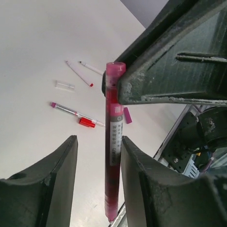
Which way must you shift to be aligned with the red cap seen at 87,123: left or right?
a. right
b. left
b
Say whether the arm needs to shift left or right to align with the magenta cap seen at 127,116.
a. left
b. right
b
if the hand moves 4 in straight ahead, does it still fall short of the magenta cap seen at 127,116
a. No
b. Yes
b
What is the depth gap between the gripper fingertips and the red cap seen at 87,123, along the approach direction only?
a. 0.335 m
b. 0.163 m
b
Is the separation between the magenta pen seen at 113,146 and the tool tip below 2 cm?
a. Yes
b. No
b
